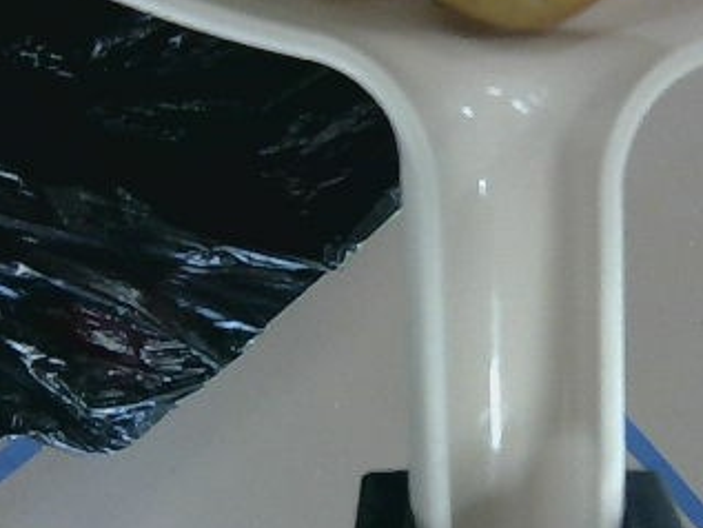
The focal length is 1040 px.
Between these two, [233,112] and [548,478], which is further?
[233,112]

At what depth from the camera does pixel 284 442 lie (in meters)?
0.425

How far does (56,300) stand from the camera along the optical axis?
0.288 meters

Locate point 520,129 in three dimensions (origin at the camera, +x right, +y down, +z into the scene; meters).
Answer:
(0.024, -0.019, 0.147)

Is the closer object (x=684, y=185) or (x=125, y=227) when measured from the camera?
(x=125, y=227)

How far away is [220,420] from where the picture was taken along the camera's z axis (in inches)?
16.50

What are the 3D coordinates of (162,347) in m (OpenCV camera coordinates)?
(-0.052, 0.023, 0.294)

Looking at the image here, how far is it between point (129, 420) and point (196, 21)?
177 millimetres

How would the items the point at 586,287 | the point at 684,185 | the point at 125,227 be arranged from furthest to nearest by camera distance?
the point at 684,185, the point at 125,227, the point at 586,287

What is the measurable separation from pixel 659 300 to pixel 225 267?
206 mm

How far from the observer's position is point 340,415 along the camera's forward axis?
423 millimetres

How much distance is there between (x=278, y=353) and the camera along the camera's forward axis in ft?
1.348

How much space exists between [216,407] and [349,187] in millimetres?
156

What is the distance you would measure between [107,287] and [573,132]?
176 millimetres

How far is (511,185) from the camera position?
0.482 feet

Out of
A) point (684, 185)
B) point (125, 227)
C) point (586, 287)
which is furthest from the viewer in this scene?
point (684, 185)

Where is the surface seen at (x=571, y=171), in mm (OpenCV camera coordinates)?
(31, -13, 144)

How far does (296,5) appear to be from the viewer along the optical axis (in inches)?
6.60

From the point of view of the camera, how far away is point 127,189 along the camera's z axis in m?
0.292

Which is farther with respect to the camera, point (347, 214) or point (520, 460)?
point (347, 214)

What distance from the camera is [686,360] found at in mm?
430

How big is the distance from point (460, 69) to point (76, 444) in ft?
0.642
